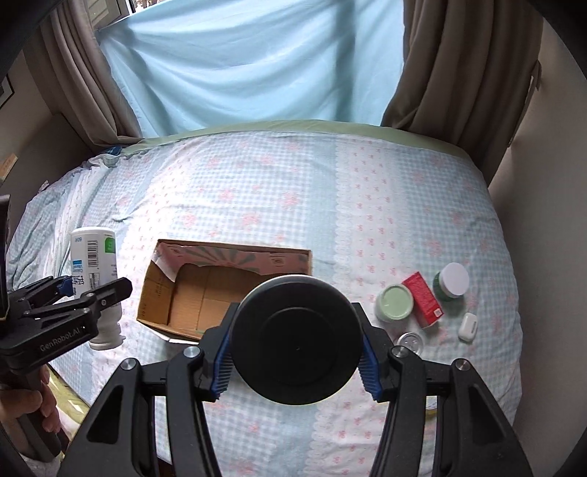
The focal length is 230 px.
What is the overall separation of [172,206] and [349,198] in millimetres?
483

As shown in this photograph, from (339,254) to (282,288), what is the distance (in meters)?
0.390

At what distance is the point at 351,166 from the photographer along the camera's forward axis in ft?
1.839

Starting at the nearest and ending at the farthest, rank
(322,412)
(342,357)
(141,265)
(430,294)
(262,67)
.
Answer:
1. (342,357)
2. (322,412)
3. (430,294)
4. (141,265)
5. (262,67)

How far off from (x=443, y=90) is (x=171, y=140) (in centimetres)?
98.9

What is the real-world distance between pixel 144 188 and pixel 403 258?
2.632ft

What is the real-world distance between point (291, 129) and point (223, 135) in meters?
0.236

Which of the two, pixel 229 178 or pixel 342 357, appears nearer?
pixel 342 357

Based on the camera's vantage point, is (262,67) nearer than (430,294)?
No

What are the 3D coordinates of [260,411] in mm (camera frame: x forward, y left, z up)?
(335, 62, -296)

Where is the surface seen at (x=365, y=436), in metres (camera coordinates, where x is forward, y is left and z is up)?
(0.289, -0.131, -0.337)

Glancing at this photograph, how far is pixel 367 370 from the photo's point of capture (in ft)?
0.239

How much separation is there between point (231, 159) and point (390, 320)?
0.596 meters

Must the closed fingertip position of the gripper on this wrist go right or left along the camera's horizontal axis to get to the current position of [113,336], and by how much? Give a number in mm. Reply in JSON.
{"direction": "left", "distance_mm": 177}

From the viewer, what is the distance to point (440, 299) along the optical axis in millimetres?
388

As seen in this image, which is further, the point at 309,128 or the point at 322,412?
the point at 309,128

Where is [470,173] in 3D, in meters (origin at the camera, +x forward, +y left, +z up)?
(0.523, -0.569, 0.252)

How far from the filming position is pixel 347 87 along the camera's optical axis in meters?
0.705

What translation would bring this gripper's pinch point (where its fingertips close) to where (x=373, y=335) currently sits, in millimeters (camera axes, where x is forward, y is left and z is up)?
(-47, -31, 3)

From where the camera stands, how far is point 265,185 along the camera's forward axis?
1.832ft

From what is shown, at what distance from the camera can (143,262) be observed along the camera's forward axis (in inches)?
19.52

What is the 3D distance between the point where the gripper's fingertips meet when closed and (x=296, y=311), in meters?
0.054

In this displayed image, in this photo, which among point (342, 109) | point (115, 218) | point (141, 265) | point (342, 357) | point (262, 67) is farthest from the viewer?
point (342, 109)

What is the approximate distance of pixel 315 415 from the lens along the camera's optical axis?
0.325 metres

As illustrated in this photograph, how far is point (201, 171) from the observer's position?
0.615 metres

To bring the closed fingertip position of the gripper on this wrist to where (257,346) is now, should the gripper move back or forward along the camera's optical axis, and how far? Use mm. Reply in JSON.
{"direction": "back", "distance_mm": 54}

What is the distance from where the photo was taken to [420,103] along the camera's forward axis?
1.682 ft
